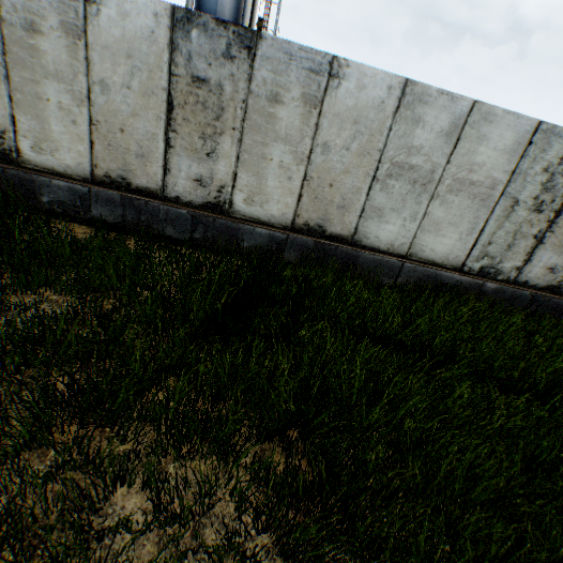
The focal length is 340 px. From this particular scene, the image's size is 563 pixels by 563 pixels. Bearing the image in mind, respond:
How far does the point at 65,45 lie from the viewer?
5452 millimetres

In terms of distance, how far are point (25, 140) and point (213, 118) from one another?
3.27 metres

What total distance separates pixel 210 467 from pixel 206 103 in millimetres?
5316

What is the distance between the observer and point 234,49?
5359 millimetres

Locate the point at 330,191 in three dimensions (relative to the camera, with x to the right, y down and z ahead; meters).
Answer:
(0.92, -1.67, 6.31)

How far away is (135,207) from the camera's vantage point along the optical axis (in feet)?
21.6

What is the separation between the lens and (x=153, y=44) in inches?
212

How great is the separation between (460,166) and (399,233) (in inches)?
61.6

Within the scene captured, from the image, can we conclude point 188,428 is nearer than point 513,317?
Yes

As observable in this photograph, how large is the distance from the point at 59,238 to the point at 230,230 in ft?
9.22

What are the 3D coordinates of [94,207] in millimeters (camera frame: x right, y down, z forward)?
(-3457, -1381, 6609)

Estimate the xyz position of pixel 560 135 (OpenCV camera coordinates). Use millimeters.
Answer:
(4818, -2518, 5688)

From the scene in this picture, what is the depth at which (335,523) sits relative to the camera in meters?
2.71

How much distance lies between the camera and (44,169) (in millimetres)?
6358

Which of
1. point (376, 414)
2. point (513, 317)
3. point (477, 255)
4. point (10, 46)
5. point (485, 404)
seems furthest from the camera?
point (477, 255)

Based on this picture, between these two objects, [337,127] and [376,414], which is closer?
[376,414]

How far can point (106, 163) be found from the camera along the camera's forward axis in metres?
6.25

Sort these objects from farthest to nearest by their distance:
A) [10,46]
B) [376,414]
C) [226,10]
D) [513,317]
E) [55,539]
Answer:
[226,10] > [513,317] > [10,46] > [376,414] > [55,539]

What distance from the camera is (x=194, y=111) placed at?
5798mm

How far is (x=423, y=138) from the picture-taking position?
5.82 m

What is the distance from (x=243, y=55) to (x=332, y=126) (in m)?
1.74

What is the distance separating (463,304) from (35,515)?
707 cm

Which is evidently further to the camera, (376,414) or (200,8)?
(200,8)
